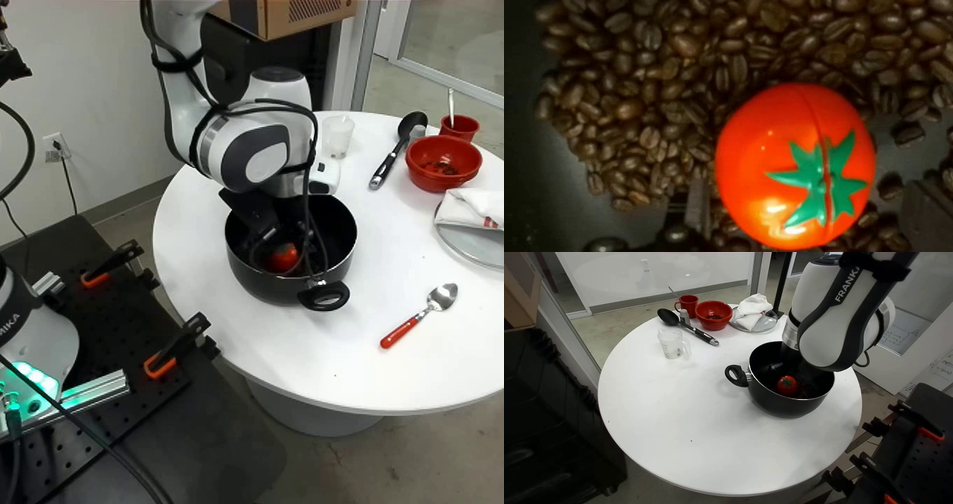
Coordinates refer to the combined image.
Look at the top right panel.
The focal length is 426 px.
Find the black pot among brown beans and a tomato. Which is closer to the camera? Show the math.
Black pot among brown beans: at (679, 46), depth ≈ 15.9 cm
Tomato: at (789, 169), depth ≈ 13.4 cm
Depths: 13.4 < 15.9
Closer to the camera: tomato
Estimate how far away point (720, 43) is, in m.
0.156
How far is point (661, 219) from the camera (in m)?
0.196
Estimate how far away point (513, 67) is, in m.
0.156
